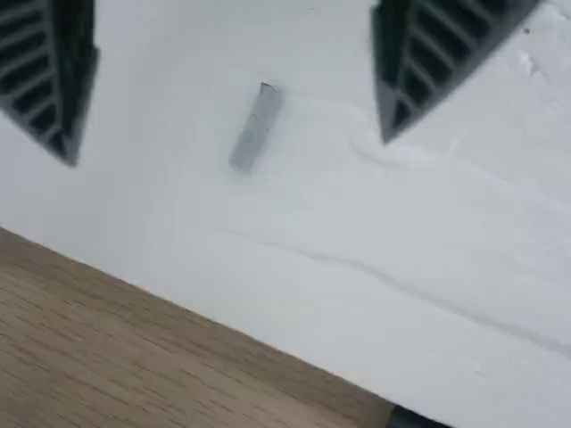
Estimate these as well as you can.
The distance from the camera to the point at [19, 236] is 0.221 m.
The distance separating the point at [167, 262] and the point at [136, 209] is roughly 0.034 m.
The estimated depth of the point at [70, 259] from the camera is 0.223 m.
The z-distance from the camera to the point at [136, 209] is 0.224 m.
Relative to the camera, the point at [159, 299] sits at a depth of 0.226 m.
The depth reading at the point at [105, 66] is 0.221 m.
